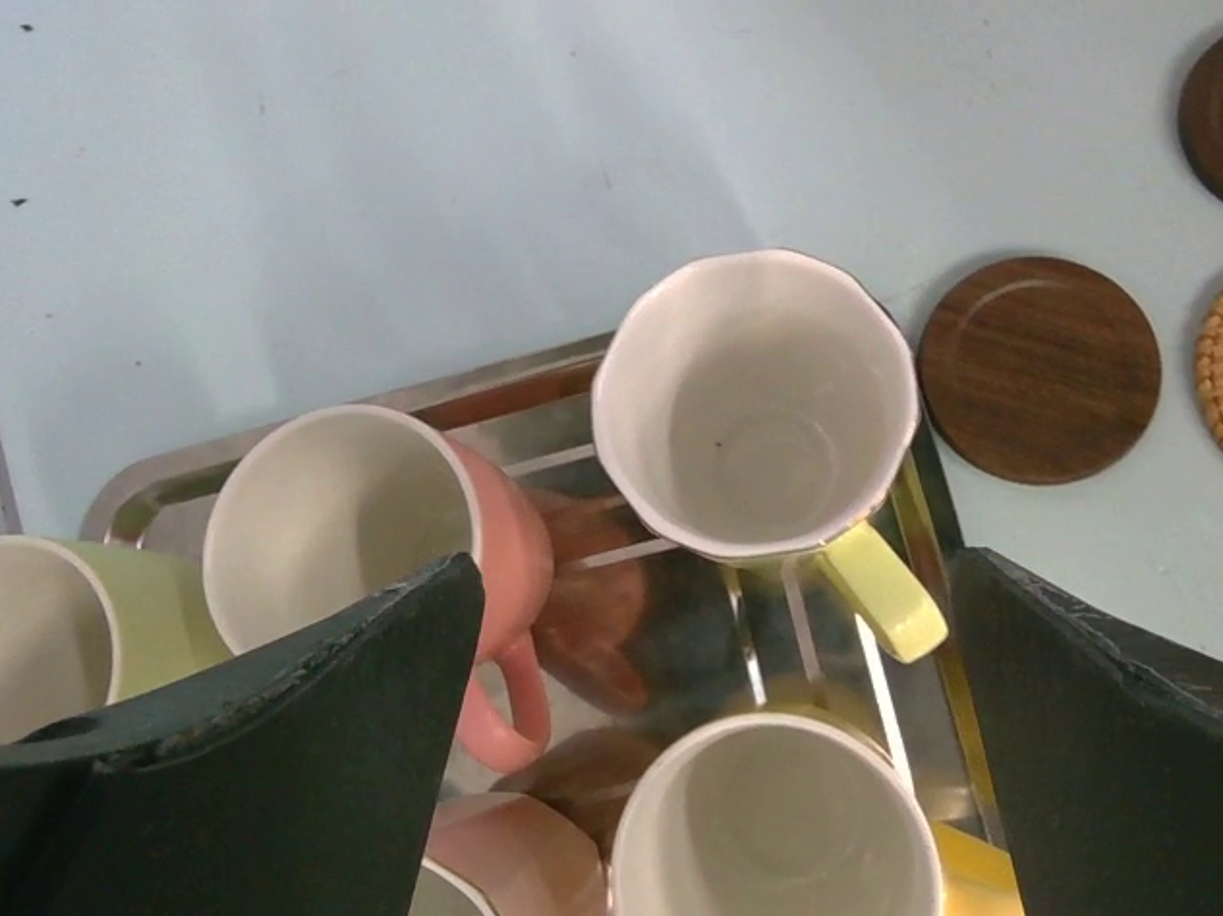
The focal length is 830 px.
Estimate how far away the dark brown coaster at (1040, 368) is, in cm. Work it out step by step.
Real span: about 9.0 cm
Opposite edges: (1003, 259), (1077, 479)
Apparent span = sqrt((1077 - 1003)^2 + (479 - 259)^2) = 232 px
Depth = focal length * real span / apparent span = 830 * 9.0 / 232 = 32.2 cm
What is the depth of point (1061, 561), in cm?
30.5
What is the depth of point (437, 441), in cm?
23.1
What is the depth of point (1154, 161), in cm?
33.0
